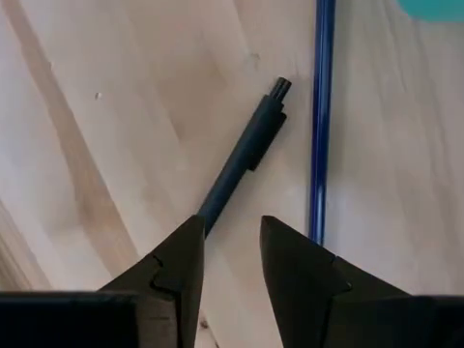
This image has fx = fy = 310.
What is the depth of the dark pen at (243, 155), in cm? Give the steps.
Real size ≈ 1.3 cm
Edges: (233, 150), (258, 164)
Apparent size = √((258 − 233)² + (164 − 150)²) = 29 px
Depth = focal length × real size / apparent size = 310 × 1.3 / 29 = 13.9 cm
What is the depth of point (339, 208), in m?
0.145
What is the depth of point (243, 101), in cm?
13.5
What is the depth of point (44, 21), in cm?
13.3
